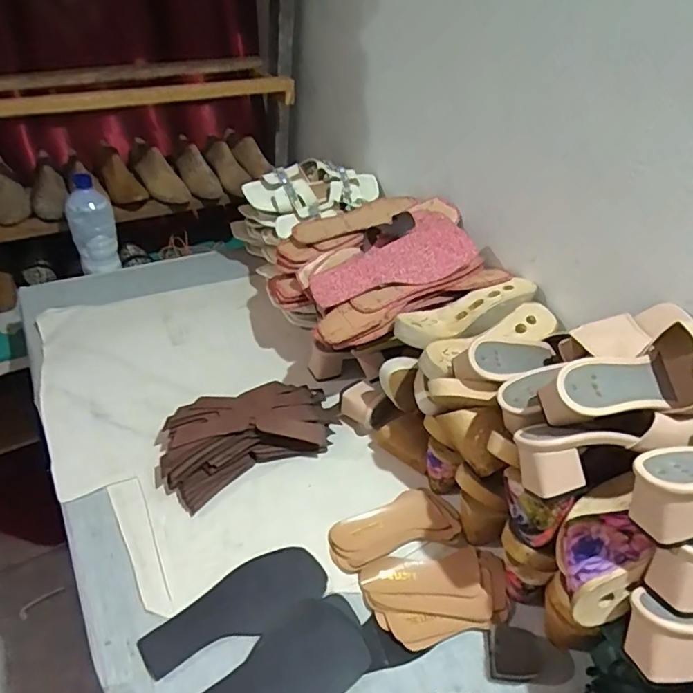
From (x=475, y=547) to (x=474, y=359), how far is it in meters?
0.27

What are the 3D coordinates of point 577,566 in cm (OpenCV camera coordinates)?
(21.7, 20.6, 49.6)

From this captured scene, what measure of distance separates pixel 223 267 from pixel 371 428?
0.52m

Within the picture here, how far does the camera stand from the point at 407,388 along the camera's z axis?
0.74 m

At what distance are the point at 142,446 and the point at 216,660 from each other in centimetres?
31.9

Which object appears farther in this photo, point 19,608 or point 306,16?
point 19,608

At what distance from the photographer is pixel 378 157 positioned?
104.2cm

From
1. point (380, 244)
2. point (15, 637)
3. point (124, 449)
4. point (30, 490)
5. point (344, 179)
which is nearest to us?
point (124, 449)

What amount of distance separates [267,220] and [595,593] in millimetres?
807

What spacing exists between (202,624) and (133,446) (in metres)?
0.28

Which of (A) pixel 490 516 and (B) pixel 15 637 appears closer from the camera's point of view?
(A) pixel 490 516

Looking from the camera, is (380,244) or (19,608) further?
(19,608)

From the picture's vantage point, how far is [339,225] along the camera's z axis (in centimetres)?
89.8

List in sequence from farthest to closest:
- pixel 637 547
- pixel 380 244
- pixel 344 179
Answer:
pixel 344 179 → pixel 380 244 → pixel 637 547

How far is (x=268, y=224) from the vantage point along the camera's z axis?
40.36 inches

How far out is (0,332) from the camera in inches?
43.34

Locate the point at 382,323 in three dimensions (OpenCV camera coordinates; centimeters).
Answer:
(5.3, -3.4, 76.9)

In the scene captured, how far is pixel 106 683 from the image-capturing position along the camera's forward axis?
21.63 inches

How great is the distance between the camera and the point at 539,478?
511 mm

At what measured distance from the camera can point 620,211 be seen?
0.66 metres

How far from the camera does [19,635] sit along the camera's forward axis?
1262 millimetres

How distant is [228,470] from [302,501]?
0.11 m

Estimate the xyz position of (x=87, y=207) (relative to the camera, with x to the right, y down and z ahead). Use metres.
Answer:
(-0.493, -0.265, 1.004)
